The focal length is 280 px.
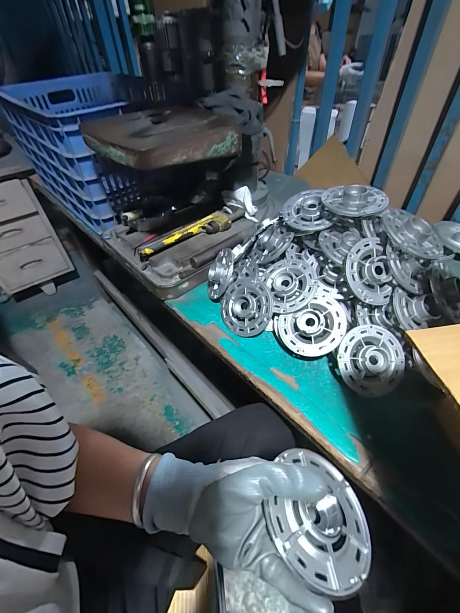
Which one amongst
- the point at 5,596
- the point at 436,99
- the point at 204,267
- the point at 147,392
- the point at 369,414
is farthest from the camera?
the point at 147,392

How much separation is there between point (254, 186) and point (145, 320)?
0.726 meters

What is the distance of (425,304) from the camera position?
17.42 inches

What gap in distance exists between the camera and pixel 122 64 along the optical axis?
1793 mm

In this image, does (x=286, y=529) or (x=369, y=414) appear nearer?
(x=286, y=529)

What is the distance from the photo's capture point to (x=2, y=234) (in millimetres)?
1348

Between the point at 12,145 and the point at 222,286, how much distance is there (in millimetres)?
1613

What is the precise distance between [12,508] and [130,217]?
0.585 metres

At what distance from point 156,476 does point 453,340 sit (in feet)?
0.969

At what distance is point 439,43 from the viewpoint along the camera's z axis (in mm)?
631

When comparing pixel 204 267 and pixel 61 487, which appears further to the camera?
pixel 204 267

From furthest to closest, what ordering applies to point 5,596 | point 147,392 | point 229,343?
point 147,392
point 229,343
point 5,596

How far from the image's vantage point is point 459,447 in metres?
0.360

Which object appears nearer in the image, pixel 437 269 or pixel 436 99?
pixel 437 269

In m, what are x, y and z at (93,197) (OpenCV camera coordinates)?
(-0.365, -0.292, 0.738)

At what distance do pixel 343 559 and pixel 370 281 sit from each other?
362mm

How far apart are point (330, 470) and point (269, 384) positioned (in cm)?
17.3

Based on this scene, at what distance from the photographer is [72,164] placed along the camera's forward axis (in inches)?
27.59

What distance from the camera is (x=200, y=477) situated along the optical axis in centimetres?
23.9

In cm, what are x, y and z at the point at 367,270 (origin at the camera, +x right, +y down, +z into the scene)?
(22.4, -5.8, 45.0)

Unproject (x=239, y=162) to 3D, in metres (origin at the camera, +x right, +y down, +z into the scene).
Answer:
(0.024, -0.371, 0.711)

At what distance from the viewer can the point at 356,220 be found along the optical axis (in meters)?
0.523

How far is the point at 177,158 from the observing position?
0.492m
